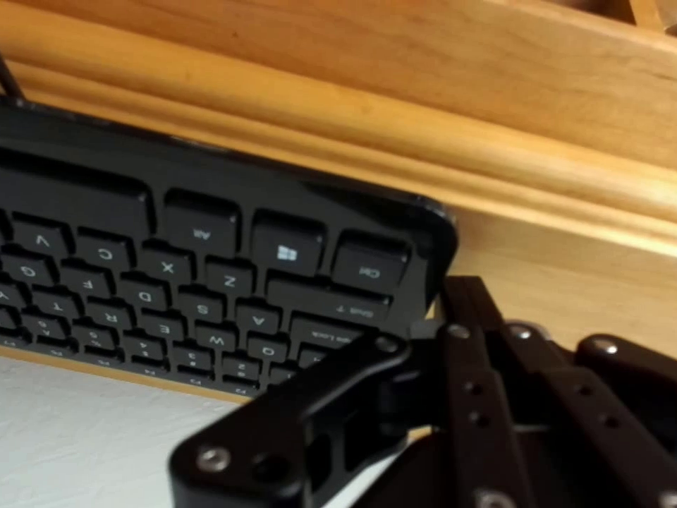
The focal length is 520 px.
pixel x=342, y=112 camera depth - 14.3 cm
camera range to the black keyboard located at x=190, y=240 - 15.8 cm
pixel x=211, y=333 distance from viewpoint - 19.4 cm
